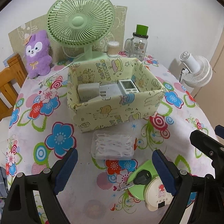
Q: Length of the straight line joining the black key at column 143, row 176 and the flowered cloth at column 57, row 137?
A: 0.215 meters
Q: Between the grey adapter at column 88, row 92 and the white power strip at column 109, row 89, how far is it?
A: 0.076 meters
Q: How much further away from here is the grey adapter at column 88, row 92 than the black key at column 143, row 176?
A: 0.090 meters
Q: Is the distance from the camera to the white power strip at column 109, row 89 smaller than the distance from the camera to the yellow cartoon-print box at column 117, row 112?
A: no
